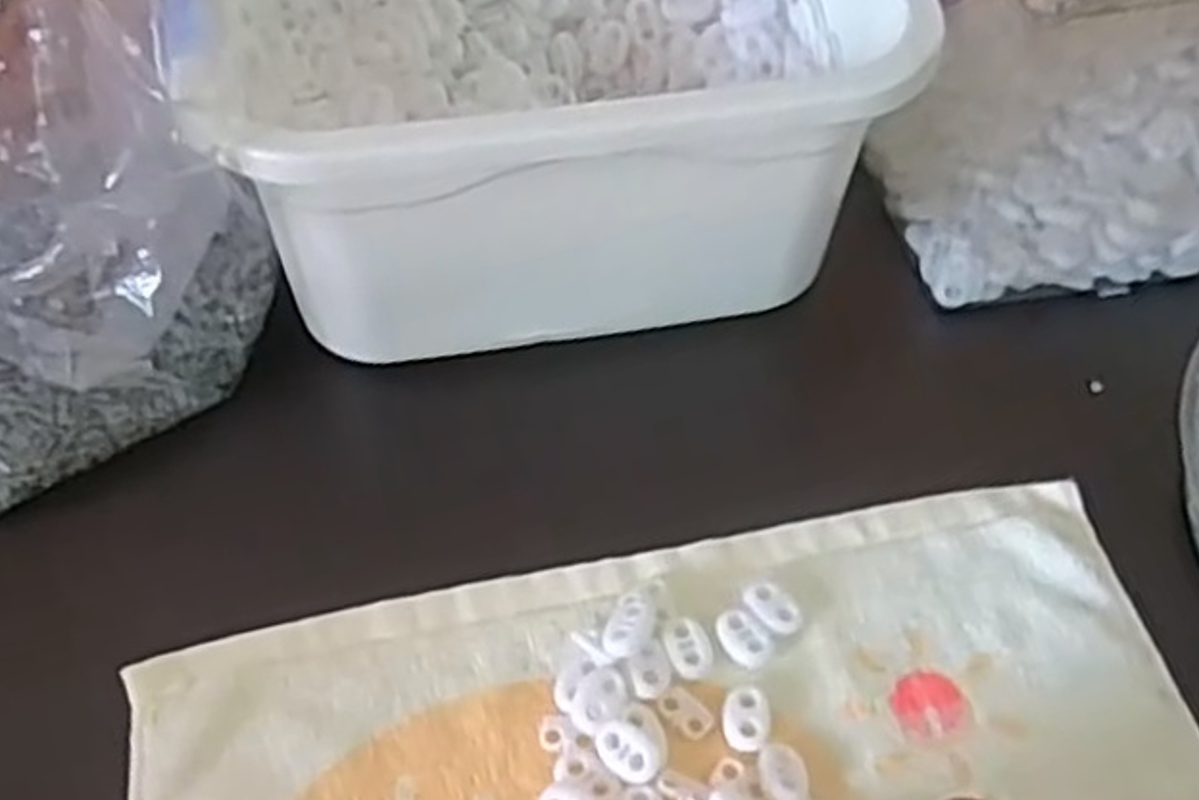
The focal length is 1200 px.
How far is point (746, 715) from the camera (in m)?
0.382
